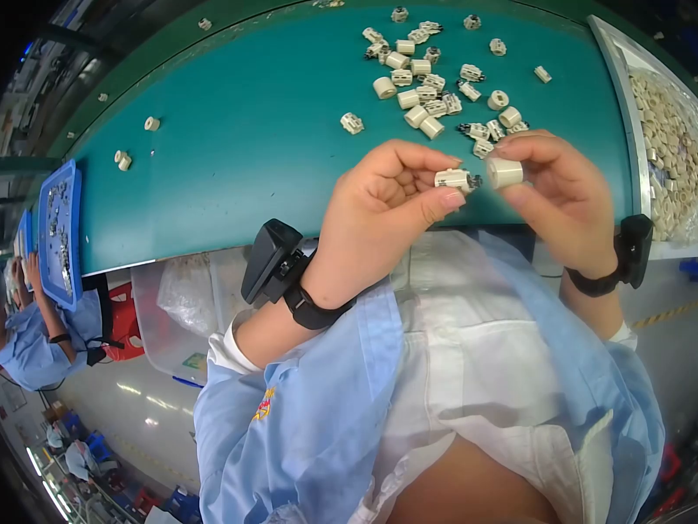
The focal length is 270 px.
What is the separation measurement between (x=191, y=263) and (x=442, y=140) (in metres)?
0.994

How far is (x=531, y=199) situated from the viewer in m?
0.134

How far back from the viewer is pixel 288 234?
0.644 ft

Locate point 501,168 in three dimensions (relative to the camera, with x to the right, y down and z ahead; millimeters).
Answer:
(89, -57, 134)

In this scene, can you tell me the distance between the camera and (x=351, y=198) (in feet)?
0.517

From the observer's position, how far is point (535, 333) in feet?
0.496

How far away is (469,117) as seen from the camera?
244 mm

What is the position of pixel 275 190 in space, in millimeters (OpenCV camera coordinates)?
(-83, -80, 285)

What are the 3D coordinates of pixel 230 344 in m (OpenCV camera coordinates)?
(-0.136, 0.091, 0.273)

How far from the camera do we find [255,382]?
0.718 feet

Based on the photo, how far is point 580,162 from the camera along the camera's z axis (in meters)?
0.105

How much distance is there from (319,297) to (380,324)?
48 millimetres

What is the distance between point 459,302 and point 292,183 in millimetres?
207

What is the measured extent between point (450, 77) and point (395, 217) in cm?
21.2

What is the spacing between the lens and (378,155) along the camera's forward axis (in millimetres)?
151

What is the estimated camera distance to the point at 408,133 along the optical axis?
254mm
